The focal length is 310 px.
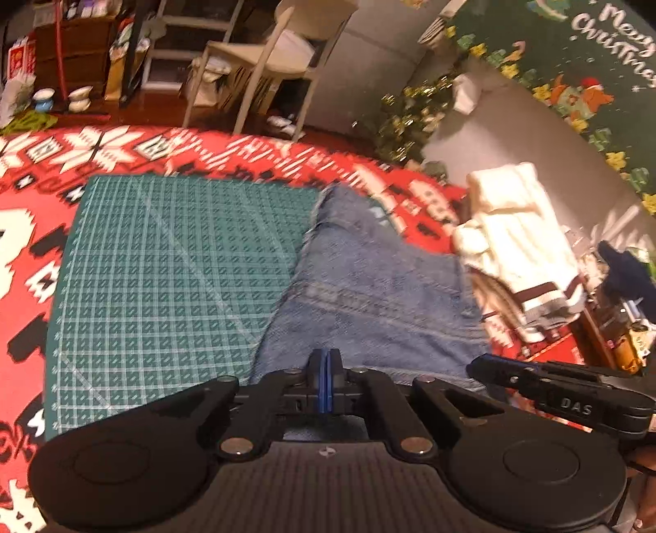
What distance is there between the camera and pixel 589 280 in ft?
1.987

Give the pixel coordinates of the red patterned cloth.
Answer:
[41,185]

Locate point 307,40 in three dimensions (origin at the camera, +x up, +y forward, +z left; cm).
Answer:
(124.7, 117.5, 10.2)

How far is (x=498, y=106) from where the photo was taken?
1.045 metres

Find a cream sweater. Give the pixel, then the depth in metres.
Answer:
[517, 246], 0.345 metres

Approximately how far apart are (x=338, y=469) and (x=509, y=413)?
48 mm

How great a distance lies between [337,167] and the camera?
35.4cm

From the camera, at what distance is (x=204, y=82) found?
121.4 centimetres

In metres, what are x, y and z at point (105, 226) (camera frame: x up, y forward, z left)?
(0.042, 0.172, 0.158)

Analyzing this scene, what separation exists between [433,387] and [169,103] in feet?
5.675

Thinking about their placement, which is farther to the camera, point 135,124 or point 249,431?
point 135,124

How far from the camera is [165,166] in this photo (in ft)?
0.779

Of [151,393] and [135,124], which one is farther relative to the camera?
[135,124]

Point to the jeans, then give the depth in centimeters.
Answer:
[369, 283], 19.3 centimeters

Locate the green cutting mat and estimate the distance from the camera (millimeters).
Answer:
[164,267], 178 millimeters

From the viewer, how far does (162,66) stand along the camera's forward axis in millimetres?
1201

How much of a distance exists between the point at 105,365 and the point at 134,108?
158.2 centimetres

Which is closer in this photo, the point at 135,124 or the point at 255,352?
the point at 255,352

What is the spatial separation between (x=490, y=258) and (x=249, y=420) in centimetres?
36.2

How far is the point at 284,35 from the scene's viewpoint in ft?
3.558

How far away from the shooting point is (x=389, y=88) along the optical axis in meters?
1.445
